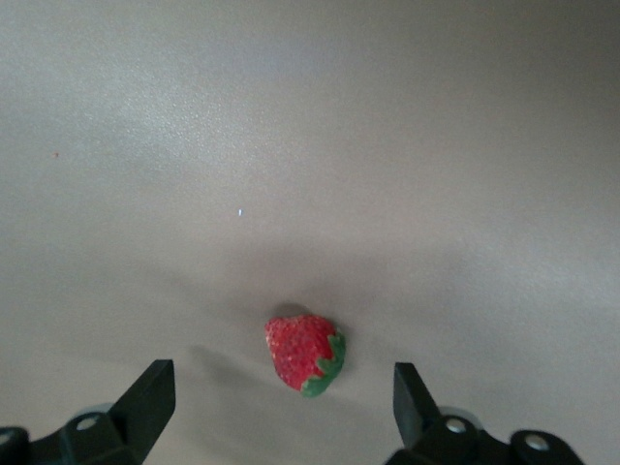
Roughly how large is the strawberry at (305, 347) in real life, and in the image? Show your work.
Real size ≈ 3.2 cm
Opposite edges: (303, 315), (309, 396)
Size in the image = √((309 − 303)² + (396 − 315)²) = 81 px
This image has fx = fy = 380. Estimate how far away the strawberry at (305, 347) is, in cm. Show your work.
Depth = focal length × real size / size in the image = 380 × 3.2 / 81 = 15.0 cm
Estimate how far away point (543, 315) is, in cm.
17.7
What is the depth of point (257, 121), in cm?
16.6
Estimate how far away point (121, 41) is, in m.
0.162
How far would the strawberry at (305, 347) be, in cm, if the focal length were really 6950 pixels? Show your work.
Depth = focal length × real size / size in the image = 6950 × 3.2 / 81 = 274.6 cm
